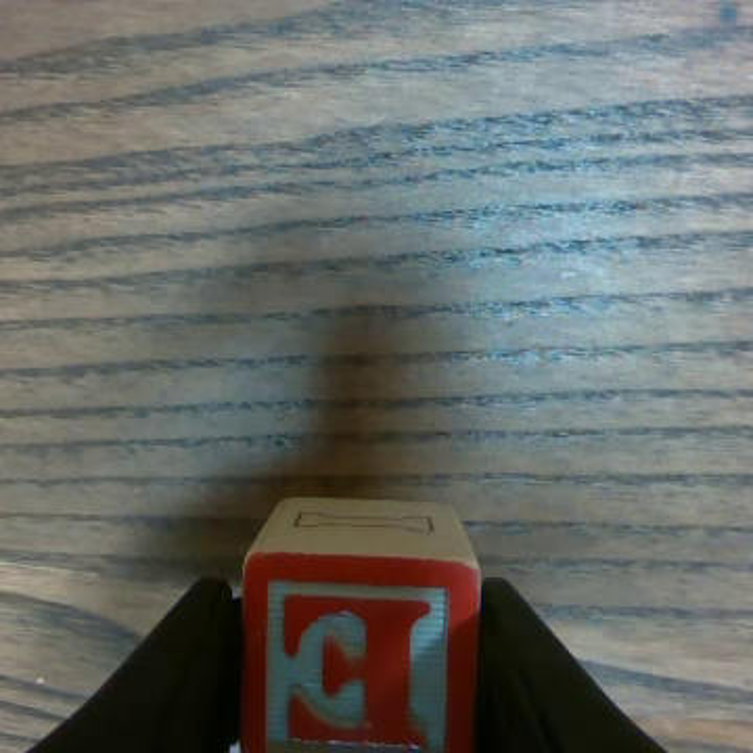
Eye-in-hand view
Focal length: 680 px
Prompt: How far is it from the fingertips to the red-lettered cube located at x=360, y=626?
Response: 1.8cm.

